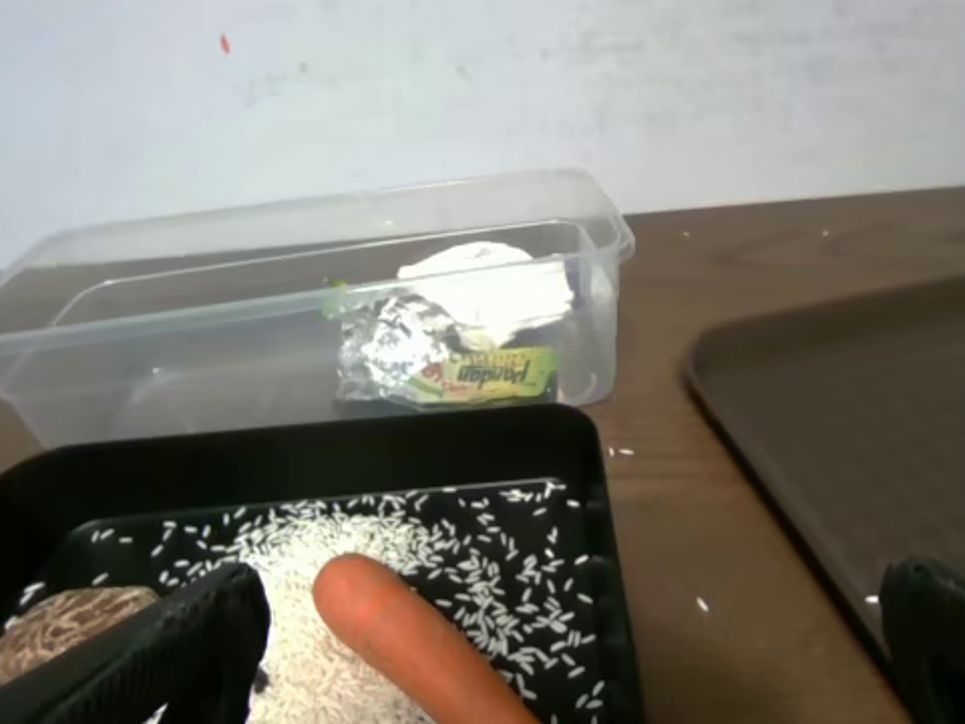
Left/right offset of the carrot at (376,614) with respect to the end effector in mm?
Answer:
70 mm left.
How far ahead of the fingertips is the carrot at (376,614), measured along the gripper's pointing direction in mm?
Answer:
96 mm.
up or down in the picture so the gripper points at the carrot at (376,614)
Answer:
Down.
